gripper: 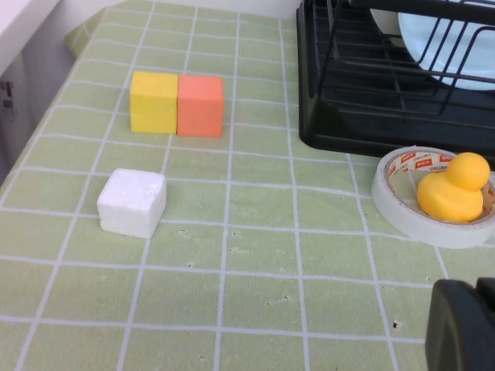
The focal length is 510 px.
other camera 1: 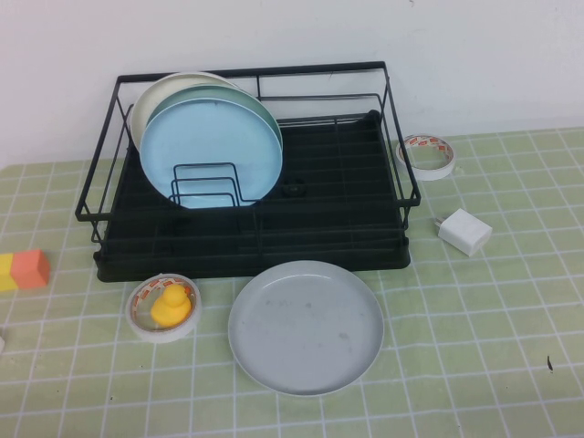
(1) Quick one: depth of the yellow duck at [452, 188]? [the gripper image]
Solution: It's about 388mm away.
